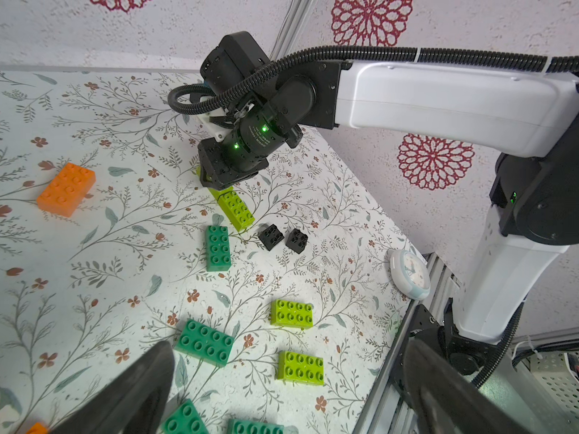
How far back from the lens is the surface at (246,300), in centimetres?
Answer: around 36.9 centimetres
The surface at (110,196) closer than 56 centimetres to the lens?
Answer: yep
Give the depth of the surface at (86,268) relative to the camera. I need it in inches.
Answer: around 11.7 inches
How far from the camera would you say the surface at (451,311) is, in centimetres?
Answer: around 40.8 centimetres
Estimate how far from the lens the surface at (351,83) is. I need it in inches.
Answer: around 8.9 inches
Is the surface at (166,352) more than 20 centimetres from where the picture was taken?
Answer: nope
